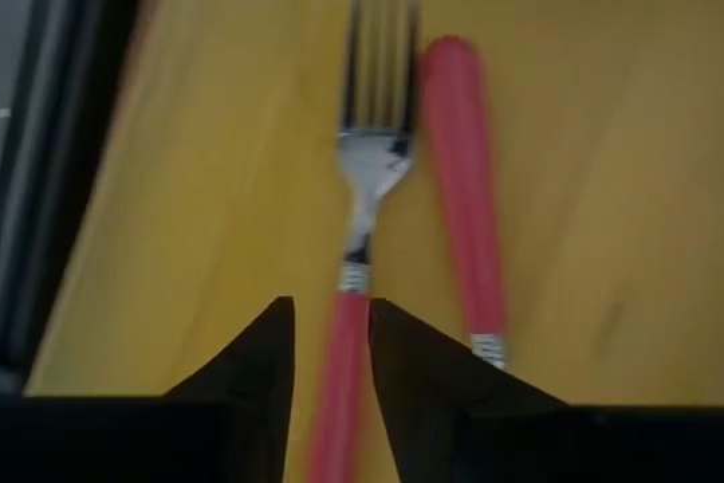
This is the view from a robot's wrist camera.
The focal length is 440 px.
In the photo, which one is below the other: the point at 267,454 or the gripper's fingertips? the point at 267,454
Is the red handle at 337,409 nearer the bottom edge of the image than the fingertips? yes
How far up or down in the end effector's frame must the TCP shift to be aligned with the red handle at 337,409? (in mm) down by 50 mm
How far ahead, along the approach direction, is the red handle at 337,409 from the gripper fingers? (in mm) approx. 26 mm
